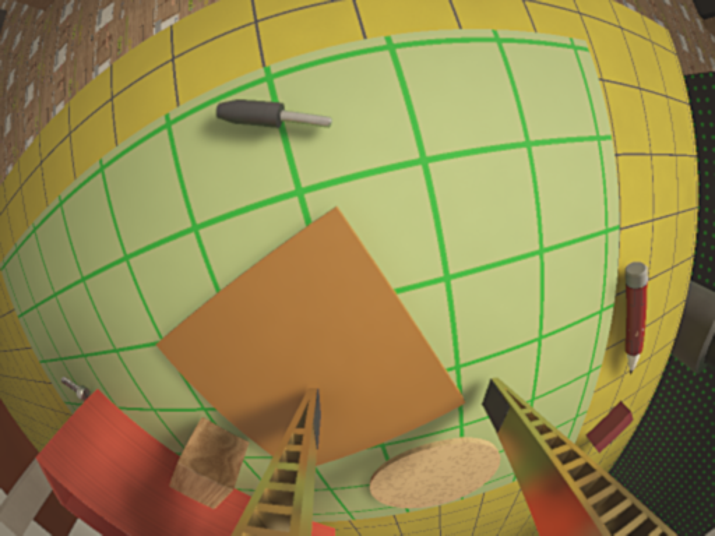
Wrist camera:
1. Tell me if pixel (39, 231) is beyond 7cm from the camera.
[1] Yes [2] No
[1] Yes
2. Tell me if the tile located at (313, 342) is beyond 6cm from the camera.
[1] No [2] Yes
[2] Yes
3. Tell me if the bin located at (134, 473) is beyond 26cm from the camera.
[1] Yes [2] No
[2] No
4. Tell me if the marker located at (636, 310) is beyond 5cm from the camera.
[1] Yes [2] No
[1] Yes
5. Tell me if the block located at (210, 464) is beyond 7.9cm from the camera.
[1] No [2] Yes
[2] Yes
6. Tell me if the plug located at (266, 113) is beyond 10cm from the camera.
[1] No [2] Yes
[1] No
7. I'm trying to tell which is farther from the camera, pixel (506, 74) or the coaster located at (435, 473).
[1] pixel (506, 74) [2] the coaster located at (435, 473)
[2] the coaster located at (435, 473)
